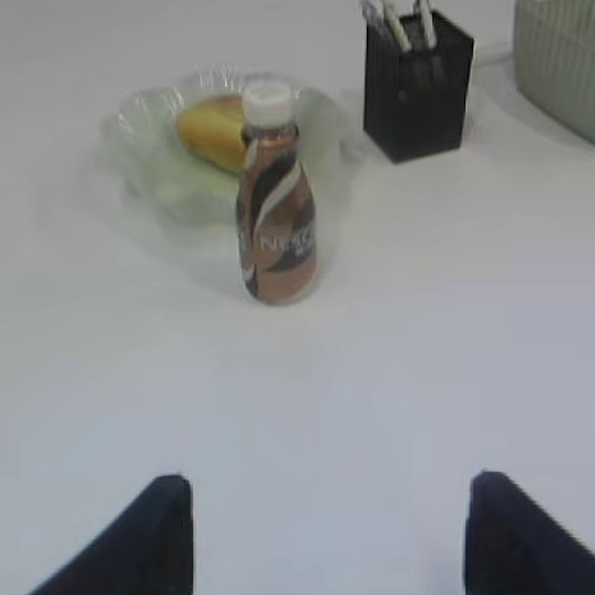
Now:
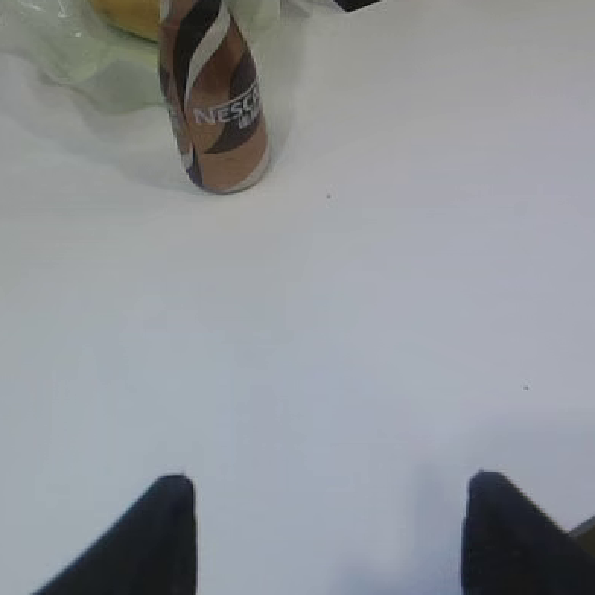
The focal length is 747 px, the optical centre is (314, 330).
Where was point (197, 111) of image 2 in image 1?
[263, 239]
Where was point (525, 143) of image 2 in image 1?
[535, 294]
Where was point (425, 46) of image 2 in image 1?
[457, 200]
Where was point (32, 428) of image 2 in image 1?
[92, 487]
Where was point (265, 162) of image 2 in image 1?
[312, 282]
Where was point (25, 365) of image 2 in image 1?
[91, 433]
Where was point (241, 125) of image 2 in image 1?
[297, 253]
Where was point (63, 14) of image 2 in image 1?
[153, 139]
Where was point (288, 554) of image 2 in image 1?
out of view
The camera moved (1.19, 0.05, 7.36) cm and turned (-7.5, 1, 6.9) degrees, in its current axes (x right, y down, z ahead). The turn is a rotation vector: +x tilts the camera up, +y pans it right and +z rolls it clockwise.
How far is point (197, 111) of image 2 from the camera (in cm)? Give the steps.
Same point in image 1: (263, 239)
Lens distortion: small
Corrected for the turn = (263, 239) rotated by (7.5, -1, -6.9) degrees = (232, 145)
Shift in x = 232 - 197 = 35 px
Pixels from centre = 232 - 314 = -82 px
Depth = (focal length * move right - pixels from centre * move ahead) / shift = (747 * 1.19 - (-82) * 7.36) / 35 = (888.93 - (-603.52)) / 35 = 1492.45 / 35 = 42.6 cm
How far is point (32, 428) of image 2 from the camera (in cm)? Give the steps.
Same point in image 1: (92, 487)
Lens distortion: small
Corrected for the turn = (92, 487) rotated by (7.5, -1, -6.9) degrees = (97, 414)
Shift in x = 97 - 32 = 65 px
Pixels from centre = 97 - 314 = -217 px
Depth = (focal length * move right - pixels from centre * move ahead) / shift = (747 * 1.19 - (-217) * 7.36) / 65 = (888.93 - (-1597.12)) / 65 = 2486.05 / 65 = 38.2 cm
